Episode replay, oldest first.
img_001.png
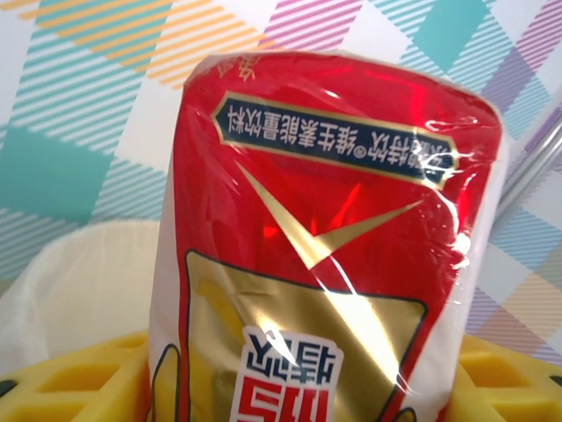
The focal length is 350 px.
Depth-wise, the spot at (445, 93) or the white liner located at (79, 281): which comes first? Between the spot at (445, 93) and the white liner located at (79, 281), the one that comes first in depth is the spot at (445, 93).
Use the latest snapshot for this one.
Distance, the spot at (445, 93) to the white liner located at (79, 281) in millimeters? The distance of the spot at (445, 93) from the white liner located at (79, 281) is about 326 millimeters.
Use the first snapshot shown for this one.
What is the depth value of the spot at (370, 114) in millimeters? The scene depth at the spot at (370, 114) is 61 millimeters.
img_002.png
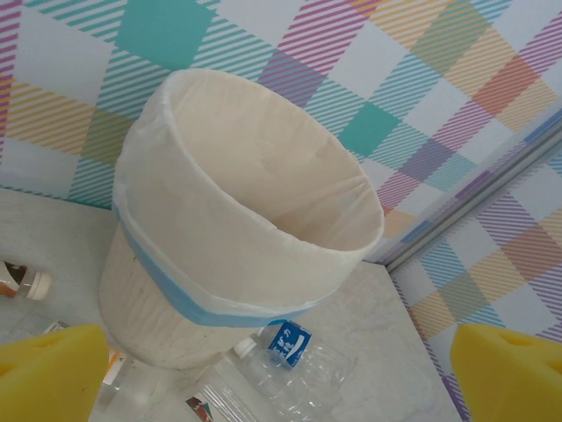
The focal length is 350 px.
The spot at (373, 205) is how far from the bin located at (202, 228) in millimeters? Going straight from the bin located at (202, 228) to the spot at (373, 205) covers 216 millimeters.
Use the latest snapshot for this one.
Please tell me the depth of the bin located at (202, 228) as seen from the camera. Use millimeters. The distance between the camera and the bin located at (202, 228) comes out to 266 millimeters.
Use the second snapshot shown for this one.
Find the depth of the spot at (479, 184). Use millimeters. The photo places the spot at (479, 184) at a depth of 774 millimeters.
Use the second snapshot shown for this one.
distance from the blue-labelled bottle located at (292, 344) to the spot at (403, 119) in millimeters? The vector from the blue-labelled bottle located at (292, 344) to the spot at (403, 119) has a length of 410 millimeters.
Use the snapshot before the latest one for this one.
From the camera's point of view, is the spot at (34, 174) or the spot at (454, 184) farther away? As for the spot at (454, 184) and the spot at (34, 174), the farther away is the spot at (34, 174).
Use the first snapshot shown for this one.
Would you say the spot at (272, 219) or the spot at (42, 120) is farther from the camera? Of the spot at (272, 219) and the spot at (42, 120), the one farther from the camera is the spot at (42, 120).
